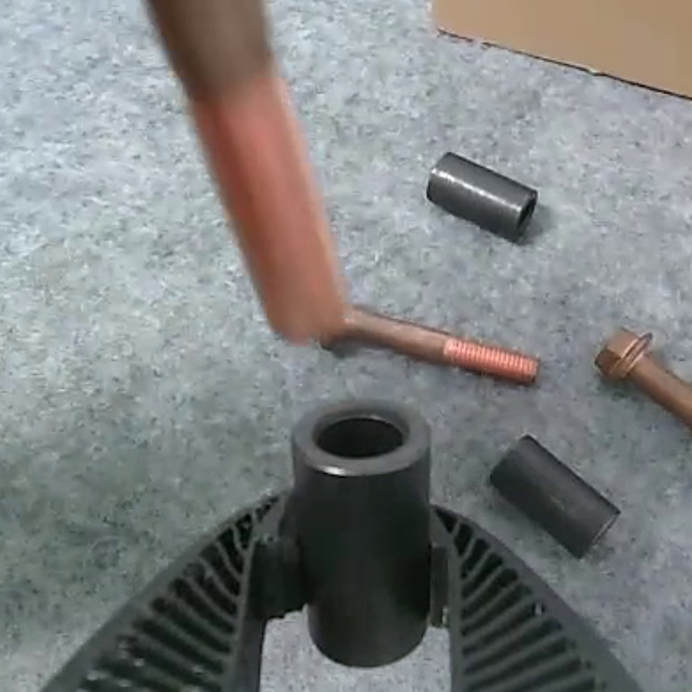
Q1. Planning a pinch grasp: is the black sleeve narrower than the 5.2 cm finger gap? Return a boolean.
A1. true

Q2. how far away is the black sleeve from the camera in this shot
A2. 10.9 cm

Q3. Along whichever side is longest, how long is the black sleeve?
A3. 4.1 cm

